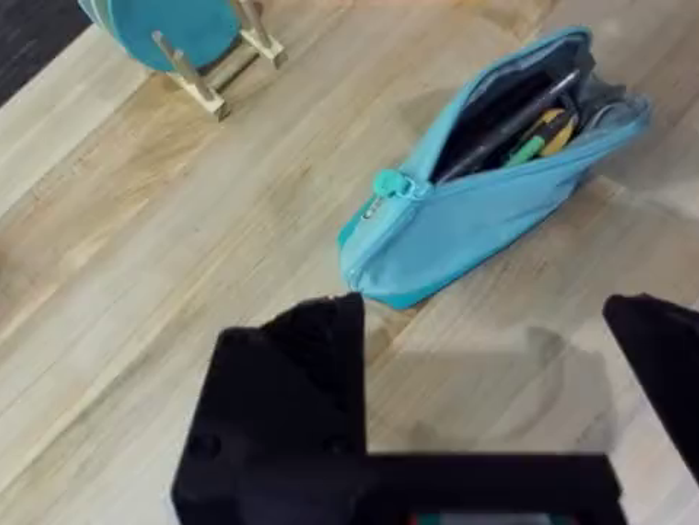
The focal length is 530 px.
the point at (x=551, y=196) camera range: 34.6 centimetres.
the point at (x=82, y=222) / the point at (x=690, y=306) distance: 47.6 centimetres.
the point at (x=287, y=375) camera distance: 15.4 centimetres.
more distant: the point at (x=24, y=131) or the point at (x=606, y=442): The point at (x=24, y=131).
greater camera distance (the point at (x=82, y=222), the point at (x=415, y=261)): The point at (x=82, y=222).
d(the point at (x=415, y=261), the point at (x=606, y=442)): 17.8 centimetres.
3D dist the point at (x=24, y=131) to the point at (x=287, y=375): 45.1 centimetres.
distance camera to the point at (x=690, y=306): 36.6 centimetres.
